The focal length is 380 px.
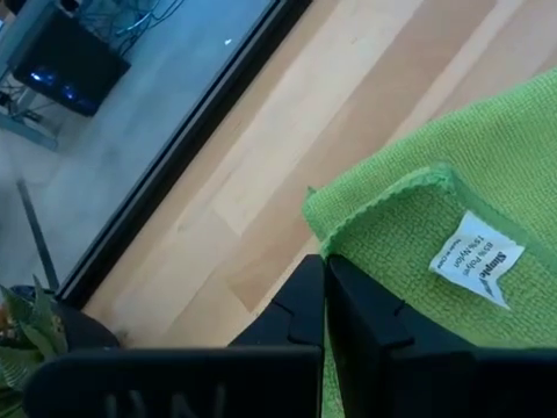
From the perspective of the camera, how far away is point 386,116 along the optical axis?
235mm

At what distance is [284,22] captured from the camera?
31.5 cm

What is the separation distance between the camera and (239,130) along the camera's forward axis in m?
0.308

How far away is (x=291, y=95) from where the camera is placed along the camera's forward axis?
0.949 ft

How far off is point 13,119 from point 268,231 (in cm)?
308.2

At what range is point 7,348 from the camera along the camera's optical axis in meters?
0.213

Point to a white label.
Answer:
[478, 261]

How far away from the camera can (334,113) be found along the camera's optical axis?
260mm

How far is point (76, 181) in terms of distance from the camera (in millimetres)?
2344

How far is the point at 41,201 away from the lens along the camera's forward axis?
8.227 ft

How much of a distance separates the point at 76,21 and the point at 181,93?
0.903 metres

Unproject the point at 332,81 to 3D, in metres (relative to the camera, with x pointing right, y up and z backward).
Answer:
(0.039, 0.092, -0.271)

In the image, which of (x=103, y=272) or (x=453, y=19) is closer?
(x=453, y=19)

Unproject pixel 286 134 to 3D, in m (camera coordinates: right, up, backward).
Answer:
(0.006, 0.055, -0.278)

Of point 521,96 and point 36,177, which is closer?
point 521,96

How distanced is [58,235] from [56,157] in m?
0.705

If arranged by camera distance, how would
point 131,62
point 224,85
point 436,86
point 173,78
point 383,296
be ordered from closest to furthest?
1. point 383,296
2. point 436,86
3. point 224,85
4. point 173,78
5. point 131,62

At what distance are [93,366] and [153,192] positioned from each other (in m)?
0.307
